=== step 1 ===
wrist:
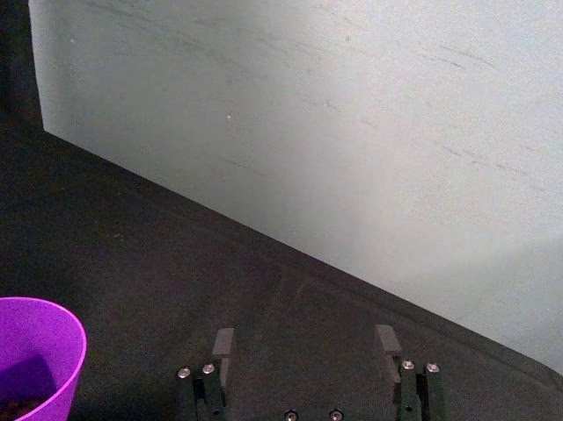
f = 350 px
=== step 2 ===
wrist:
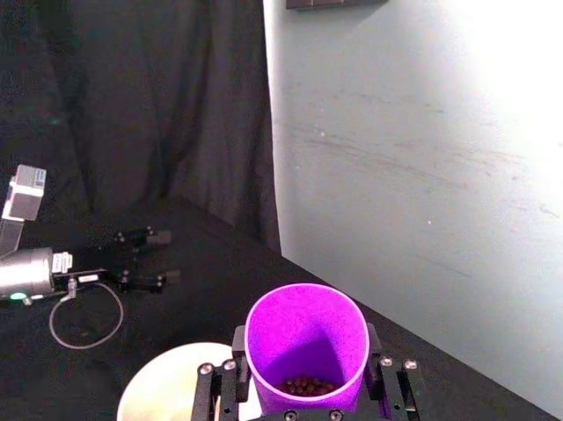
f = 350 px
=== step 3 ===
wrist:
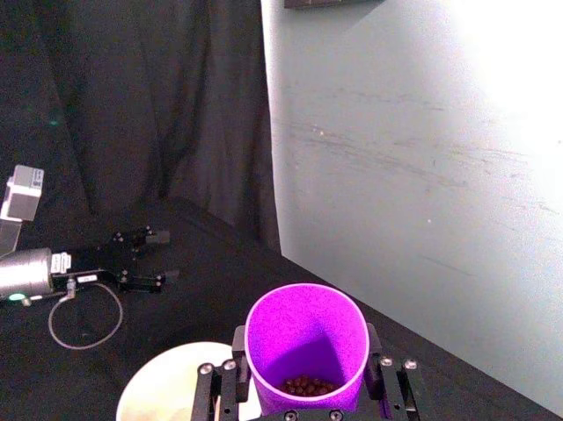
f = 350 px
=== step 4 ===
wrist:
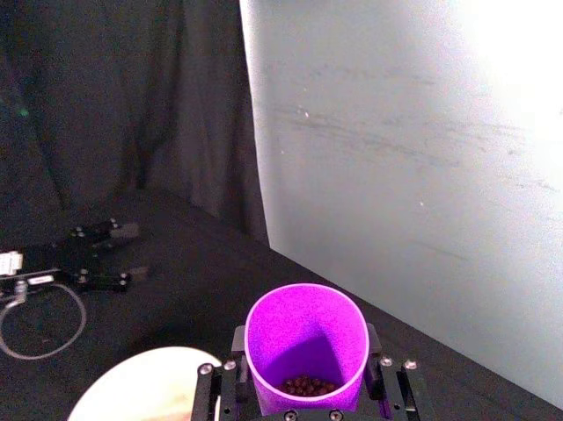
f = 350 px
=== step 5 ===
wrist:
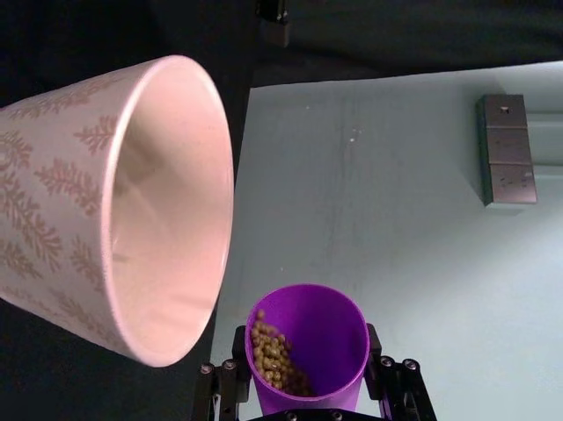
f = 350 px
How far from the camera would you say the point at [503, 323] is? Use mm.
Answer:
674 millimeters, roughly.
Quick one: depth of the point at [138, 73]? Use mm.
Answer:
110 millimeters, roughly.
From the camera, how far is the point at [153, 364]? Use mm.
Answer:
Somewhere near 127 millimeters.
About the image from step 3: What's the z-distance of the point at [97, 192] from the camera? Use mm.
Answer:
Around 841 millimeters.
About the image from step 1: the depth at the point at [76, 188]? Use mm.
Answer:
That's 391 millimeters.
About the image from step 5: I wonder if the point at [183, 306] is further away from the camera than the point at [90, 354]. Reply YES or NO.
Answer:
NO.
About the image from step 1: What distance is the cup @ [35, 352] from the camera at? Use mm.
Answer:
Close to 176 millimeters.
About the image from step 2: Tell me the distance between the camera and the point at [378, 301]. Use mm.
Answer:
Depth: 924 millimeters.
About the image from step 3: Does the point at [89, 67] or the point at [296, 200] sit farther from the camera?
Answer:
The point at [296, 200] is farther.
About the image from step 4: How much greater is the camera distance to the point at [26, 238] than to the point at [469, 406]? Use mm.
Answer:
347 millimeters behind.
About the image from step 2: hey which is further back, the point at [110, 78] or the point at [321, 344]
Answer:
I'd go with the point at [110, 78].
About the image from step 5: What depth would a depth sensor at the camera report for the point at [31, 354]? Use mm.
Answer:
Depth: 167 millimeters.
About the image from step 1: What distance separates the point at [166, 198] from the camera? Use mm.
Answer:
Close to 431 millimeters.
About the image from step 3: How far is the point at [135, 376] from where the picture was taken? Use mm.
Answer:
Depth: 335 millimeters.
